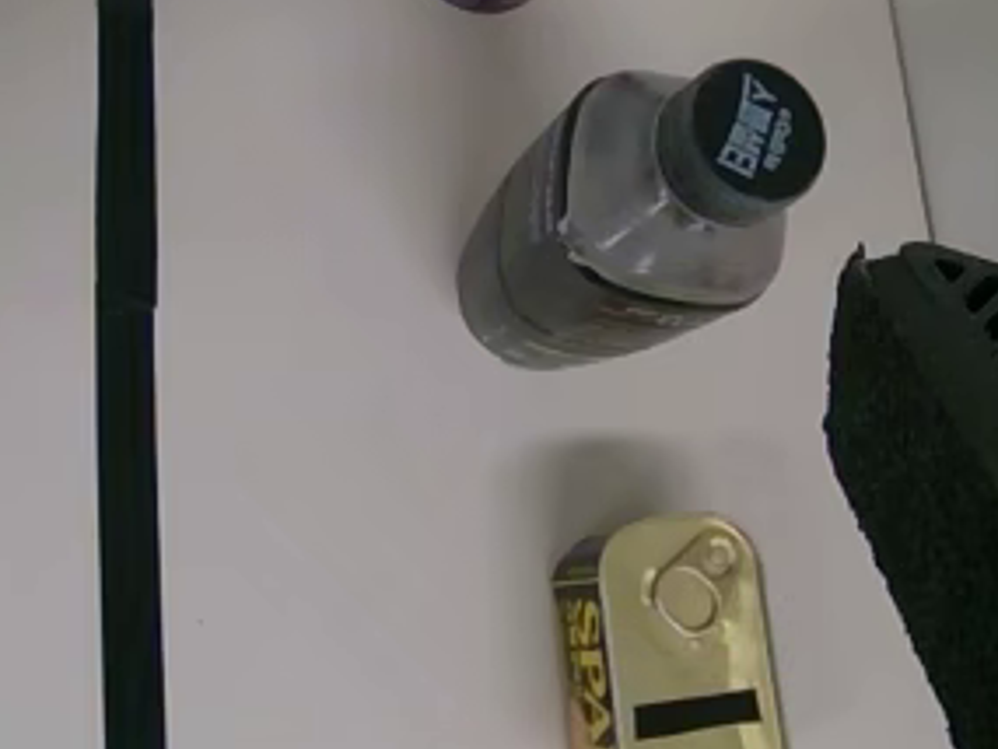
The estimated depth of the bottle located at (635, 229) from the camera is 363 mm.
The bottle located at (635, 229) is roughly 74 mm across.
